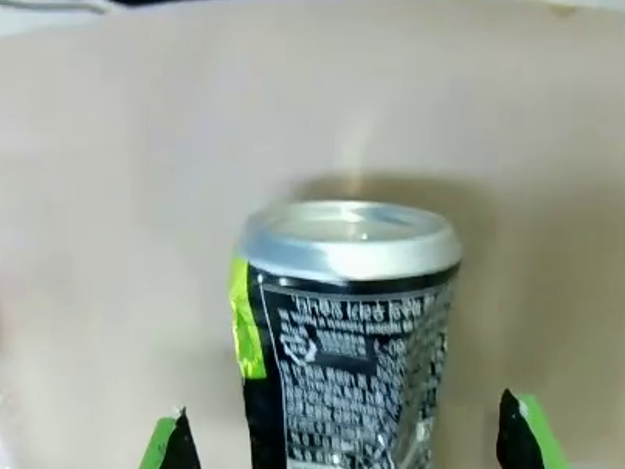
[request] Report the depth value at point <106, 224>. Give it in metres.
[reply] 0.174 m
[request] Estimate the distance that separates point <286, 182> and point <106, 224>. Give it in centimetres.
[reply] 6.2 cm
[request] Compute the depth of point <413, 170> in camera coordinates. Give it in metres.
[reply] 0.148 m
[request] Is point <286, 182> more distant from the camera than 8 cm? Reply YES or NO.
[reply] YES
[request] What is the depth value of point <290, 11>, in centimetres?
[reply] 14.6 cm
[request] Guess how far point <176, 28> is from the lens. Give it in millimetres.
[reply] 155 mm
